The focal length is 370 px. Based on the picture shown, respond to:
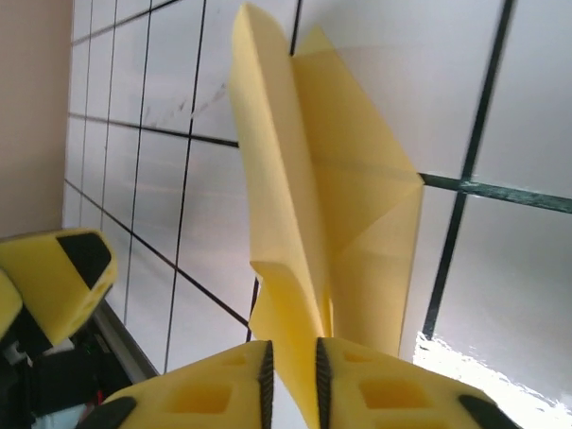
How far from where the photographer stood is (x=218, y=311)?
0.241 metres

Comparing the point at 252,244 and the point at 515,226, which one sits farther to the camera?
the point at 252,244

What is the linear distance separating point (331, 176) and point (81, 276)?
0.405 ft

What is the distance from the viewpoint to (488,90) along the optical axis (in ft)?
0.388

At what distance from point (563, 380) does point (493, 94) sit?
3.41 inches

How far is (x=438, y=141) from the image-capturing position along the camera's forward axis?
0.131 meters

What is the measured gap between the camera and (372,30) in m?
0.152

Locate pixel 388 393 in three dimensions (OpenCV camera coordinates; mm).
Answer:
(19, 34, 70)

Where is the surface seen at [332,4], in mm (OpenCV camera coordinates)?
(21, -94, 168)

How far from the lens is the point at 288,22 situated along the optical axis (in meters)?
0.190

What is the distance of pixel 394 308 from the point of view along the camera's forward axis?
0.143m

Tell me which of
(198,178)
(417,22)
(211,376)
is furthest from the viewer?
(198,178)

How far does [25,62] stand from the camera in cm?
54.7

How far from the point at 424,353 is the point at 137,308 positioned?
0.955ft

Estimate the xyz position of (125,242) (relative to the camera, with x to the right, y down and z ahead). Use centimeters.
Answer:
(-16.2, 2.8, 37.5)

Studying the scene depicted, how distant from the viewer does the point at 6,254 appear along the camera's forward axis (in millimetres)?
174

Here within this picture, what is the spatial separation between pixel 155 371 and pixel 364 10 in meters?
0.313

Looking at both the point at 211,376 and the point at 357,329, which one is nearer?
the point at 211,376

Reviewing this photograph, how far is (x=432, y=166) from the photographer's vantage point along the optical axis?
0.132 meters

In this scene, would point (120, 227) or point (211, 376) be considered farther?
point (120, 227)

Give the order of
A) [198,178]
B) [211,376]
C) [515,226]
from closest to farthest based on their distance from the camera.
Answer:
[211,376] < [515,226] < [198,178]

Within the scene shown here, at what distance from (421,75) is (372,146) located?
0.104ft
